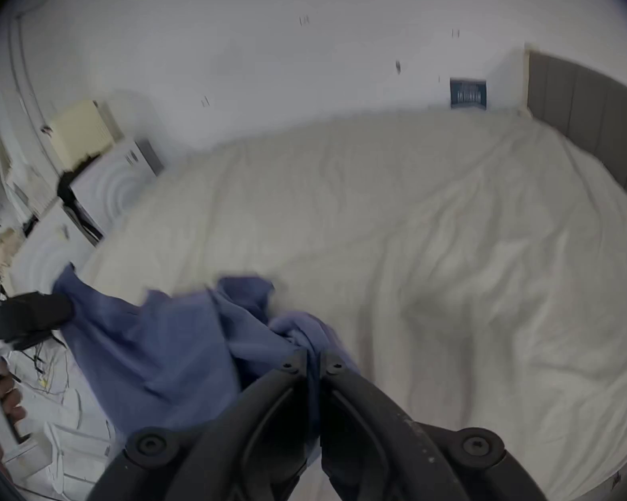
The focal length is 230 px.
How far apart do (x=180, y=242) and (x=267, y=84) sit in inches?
33.43

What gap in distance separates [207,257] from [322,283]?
0.827 ft

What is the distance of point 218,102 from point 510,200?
128.5 cm

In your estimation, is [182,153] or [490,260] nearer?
[490,260]

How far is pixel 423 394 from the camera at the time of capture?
0.192 meters

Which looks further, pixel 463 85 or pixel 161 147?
pixel 161 147

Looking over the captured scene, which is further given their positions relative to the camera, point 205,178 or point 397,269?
point 205,178

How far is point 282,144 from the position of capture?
0.749m

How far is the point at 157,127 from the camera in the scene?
1128mm

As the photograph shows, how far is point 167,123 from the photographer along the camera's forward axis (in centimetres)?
109.6

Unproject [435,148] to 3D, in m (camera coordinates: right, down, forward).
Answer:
(0.298, -0.251, 0.469)

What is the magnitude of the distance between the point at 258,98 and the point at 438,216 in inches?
40.45

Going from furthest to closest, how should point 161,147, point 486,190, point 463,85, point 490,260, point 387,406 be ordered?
1. point 161,147
2. point 463,85
3. point 486,190
4. point 490,260
5. point 387,406

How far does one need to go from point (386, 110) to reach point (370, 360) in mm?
1006

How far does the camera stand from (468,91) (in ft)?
2.183

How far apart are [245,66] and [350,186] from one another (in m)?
0.905

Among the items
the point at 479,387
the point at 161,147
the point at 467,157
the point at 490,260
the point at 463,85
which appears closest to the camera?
the point at 479,387

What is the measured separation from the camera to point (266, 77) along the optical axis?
0.842 m

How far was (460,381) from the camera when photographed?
0.185 m

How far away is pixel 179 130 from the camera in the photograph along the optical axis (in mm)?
1126

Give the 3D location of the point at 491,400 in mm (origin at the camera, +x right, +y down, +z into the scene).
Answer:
(189, 161, 155)

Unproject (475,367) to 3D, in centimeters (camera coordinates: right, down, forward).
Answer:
(17.9, 13.0, 18.8)

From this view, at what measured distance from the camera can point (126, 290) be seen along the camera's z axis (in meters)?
0.455
